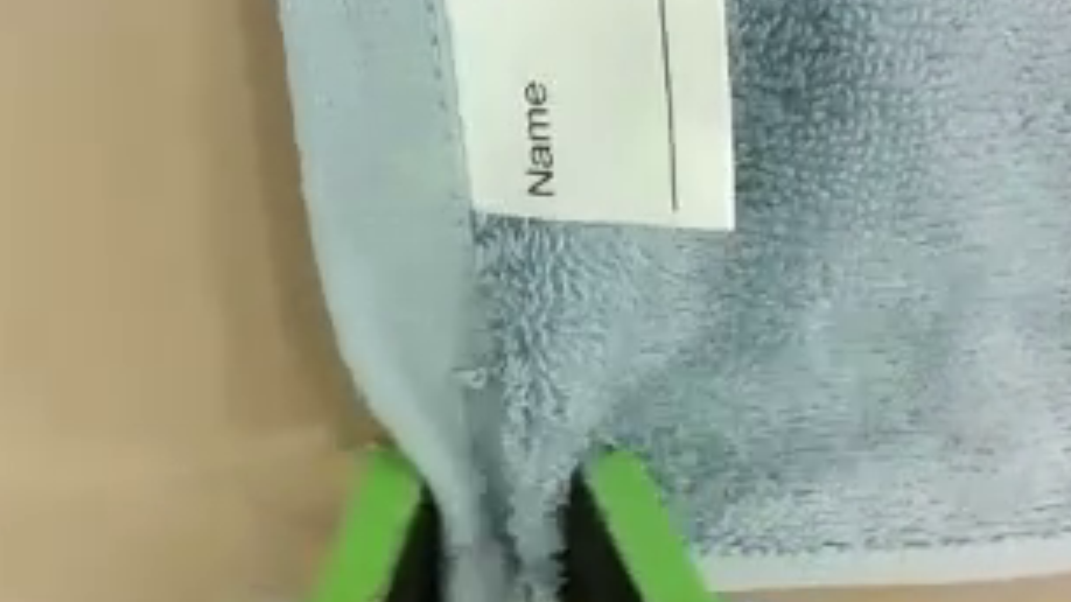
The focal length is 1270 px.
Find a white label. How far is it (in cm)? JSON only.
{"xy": [589, 22], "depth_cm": 13.7}
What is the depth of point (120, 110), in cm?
13.9
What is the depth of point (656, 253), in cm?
14.4
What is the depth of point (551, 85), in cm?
13.8
